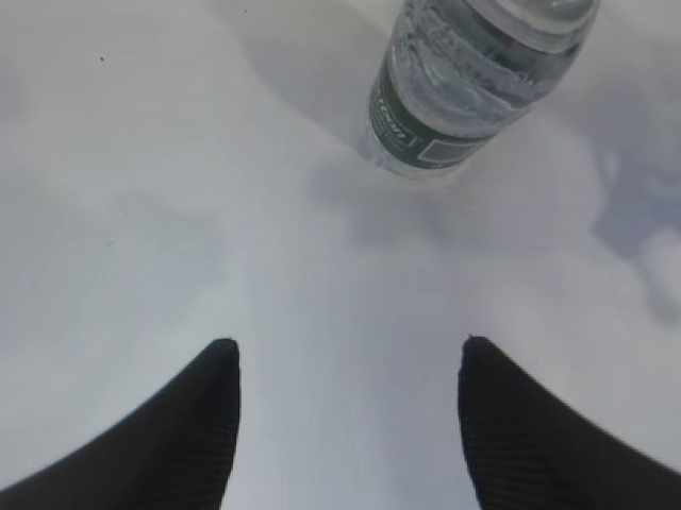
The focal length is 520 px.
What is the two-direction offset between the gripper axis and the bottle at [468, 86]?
3.7 cm to the right / 5.8 cm up

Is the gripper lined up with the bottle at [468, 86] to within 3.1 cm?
no

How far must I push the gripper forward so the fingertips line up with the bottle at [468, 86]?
6.7 cm

